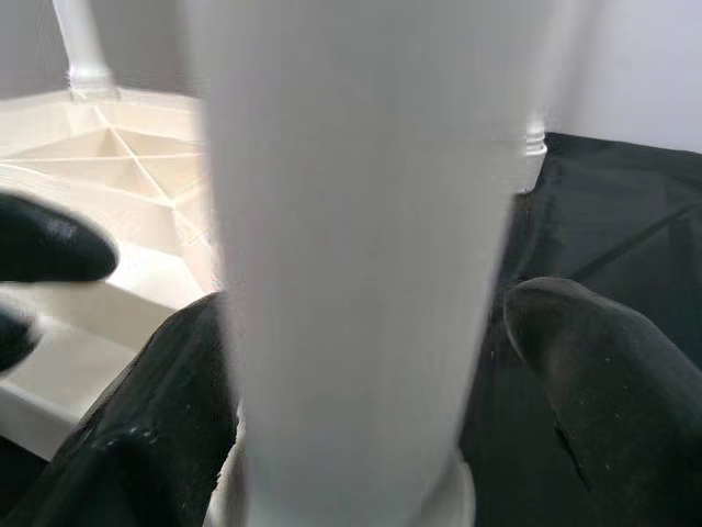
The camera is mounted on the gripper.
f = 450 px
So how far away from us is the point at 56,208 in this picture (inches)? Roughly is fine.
5 in
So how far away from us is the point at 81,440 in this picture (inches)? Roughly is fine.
2 in
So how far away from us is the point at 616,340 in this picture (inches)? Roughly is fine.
3 in
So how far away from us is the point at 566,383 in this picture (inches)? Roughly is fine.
3 in
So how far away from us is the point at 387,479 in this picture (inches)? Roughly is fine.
3 in
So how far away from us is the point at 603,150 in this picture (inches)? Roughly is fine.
18 in
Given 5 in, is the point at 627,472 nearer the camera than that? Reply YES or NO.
YES
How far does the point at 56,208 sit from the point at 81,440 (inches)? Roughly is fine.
4 in
